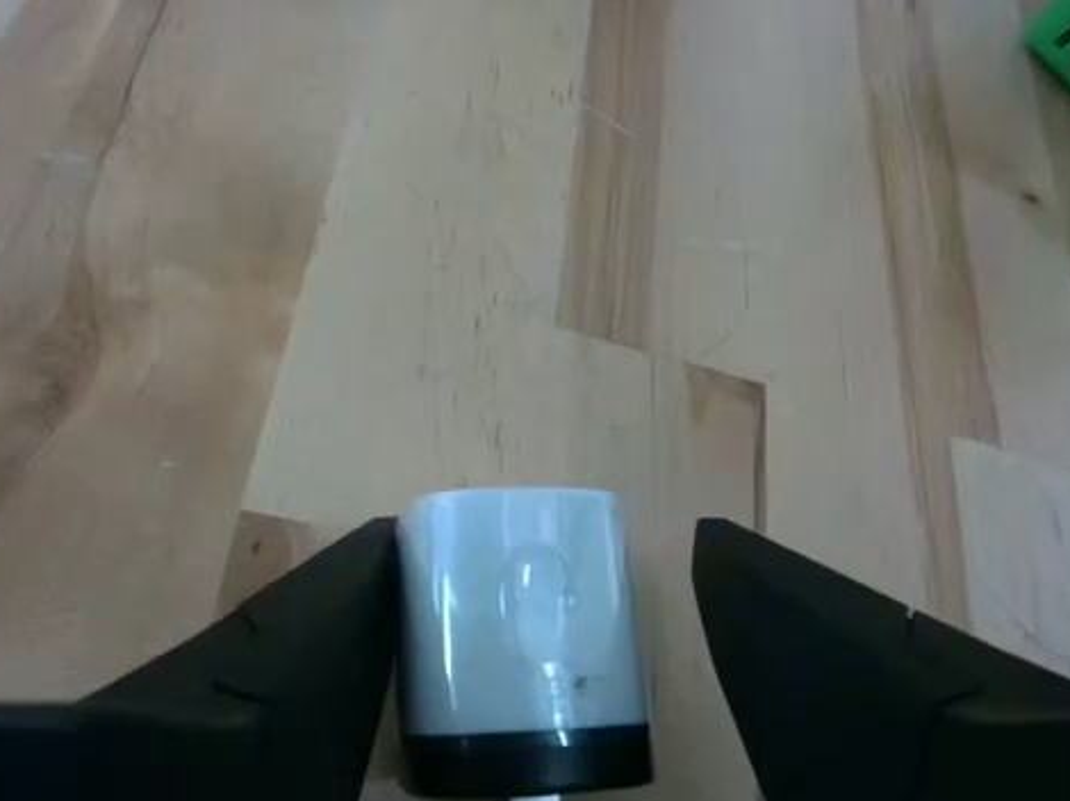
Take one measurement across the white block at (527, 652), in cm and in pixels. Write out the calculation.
Actual size ≈ 3.0 cm
Endpoints: (398, 658), (639, 648)
Size in the image = √((639 - 398)² + (658 - 648)²) = 241 px
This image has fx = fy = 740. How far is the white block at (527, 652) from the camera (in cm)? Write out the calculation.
Depth = focal length × actual size / size in the image = 740 × 3.0 / 241 = 9.2 cm
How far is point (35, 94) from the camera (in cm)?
12.1
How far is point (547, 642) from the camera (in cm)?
8.6
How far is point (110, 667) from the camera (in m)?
0.097
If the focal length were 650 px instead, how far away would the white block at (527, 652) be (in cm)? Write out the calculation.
Depth = focal length × actual size / size in the image = 650 × 3.0 / 241 = 8.1 cm
